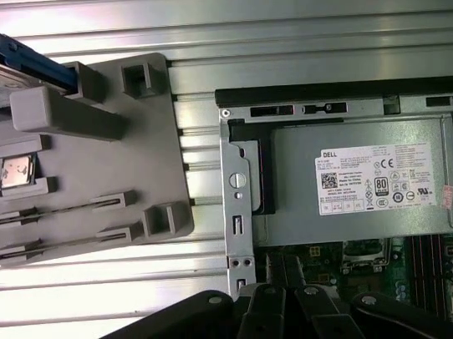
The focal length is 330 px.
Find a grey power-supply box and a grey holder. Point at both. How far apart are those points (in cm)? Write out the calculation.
Grey power-supply box: pixel (358, 180), depth ≈ 21.6 cm
Grey holder: pixel (92, 164), depth ≈ 36.5 cm
Difference in the image plane ≈ 25.0 cm
Depth difference = 36.5 − 21.6 = 14.9 cm
Straight-line distance = √(difference in the image plane² + depth difference²) = √(25.0² + 14.9²) = 29.1 cm
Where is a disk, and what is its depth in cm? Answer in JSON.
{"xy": [7, 78], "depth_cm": 26.4}
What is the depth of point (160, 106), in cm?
36.9
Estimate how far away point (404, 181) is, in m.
0.216
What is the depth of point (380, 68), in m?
0.380
